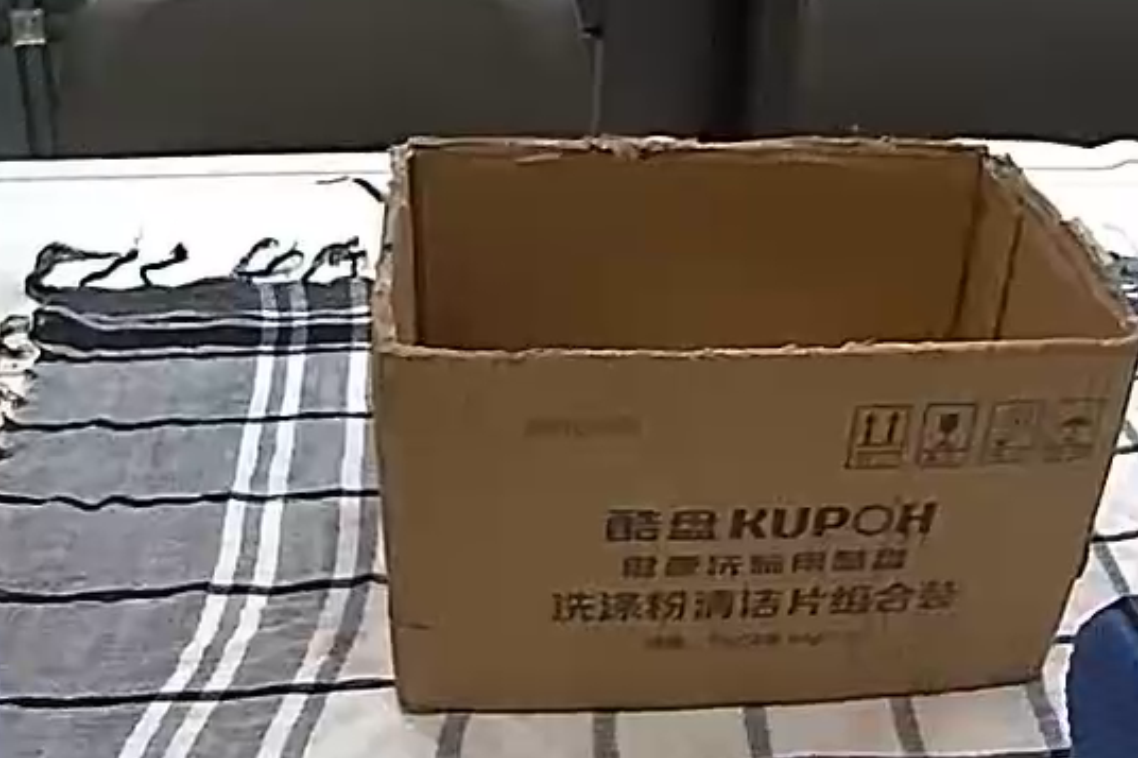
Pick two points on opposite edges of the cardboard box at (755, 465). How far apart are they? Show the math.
Real size ≈ 20.3 cm
Opposite edges: (755, 145), (755, 701)
Size in the image = 701 - 145 = 556 px
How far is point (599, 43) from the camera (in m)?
1.969
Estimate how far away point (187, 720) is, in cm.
41.5
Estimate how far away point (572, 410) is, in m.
0.362
